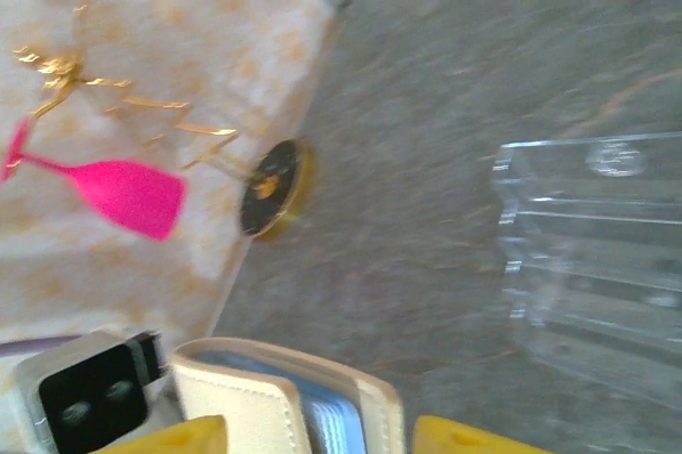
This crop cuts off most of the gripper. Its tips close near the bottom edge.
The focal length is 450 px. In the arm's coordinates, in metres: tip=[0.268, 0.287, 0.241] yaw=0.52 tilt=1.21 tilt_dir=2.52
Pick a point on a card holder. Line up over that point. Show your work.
Card holder: at (254, 422)
Where the gripper would land: (376, 448)
Error right in the picture: about -0.024 m
Error up in the picture: about 0.008 m
Picture right, in the arm's axes = (cos(yaw), sin(yaw)) = (cos(0.52), sin(0.52)) = (0.868, 0.497)
Picture up, in the arm's axes = (-sin(yaw), cos(yaw)) = (-0.497, 0.868)
Move = error right * picture right + error up * picture up = -0.024 * (0.868, 0.497) + 0.008 * (-0.497, 0.868) = (-0.025, -0.005) m
New position = tip + move = (0.268, 0.287) + (-0.025, -0.005) = (0.243, 0.282) m
Length of the move = sqrt((-0.025)^2 + (-0.005)^2) = 0.025 m
Lined up before moving (within 0.02 m)? 0.025 >= 0.02, so no
